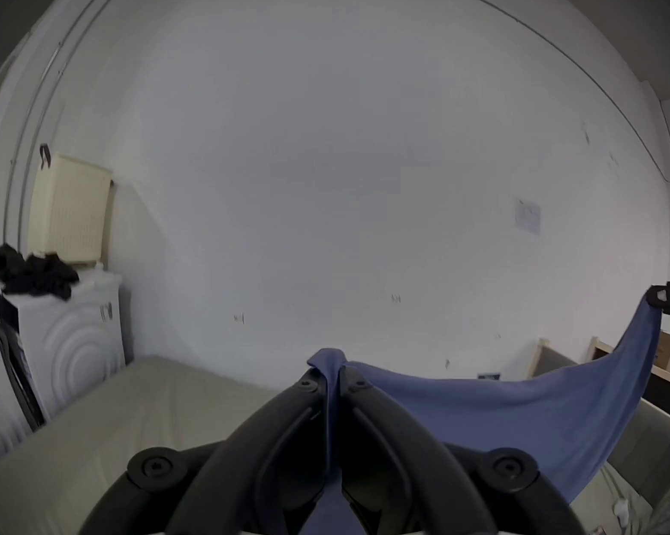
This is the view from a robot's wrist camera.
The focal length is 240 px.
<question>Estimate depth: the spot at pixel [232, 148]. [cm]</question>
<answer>~91.0 centimeters.</answer>
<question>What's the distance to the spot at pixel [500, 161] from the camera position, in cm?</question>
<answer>~96.2 centimeters.</answer>
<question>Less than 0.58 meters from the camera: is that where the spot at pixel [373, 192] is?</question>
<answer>No.</answer>
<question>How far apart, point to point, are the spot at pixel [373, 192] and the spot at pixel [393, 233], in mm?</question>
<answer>~189 millimeters.</answer>
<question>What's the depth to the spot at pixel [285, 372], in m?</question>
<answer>~1.015 meters.</answer>
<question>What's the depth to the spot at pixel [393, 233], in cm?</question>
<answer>~97.8 centimeters.</answer>
